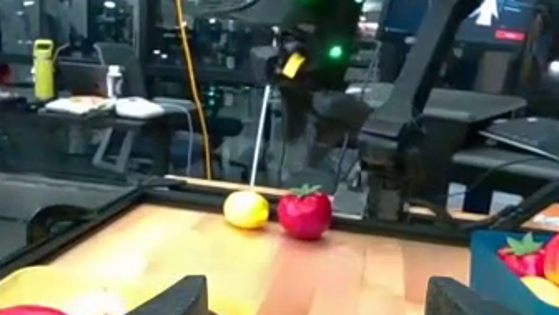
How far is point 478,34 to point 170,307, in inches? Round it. 52 in
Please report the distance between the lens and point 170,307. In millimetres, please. 85 mm
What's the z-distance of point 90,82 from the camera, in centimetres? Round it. 228 cm
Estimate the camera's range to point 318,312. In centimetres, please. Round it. 52 cm
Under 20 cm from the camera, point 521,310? no
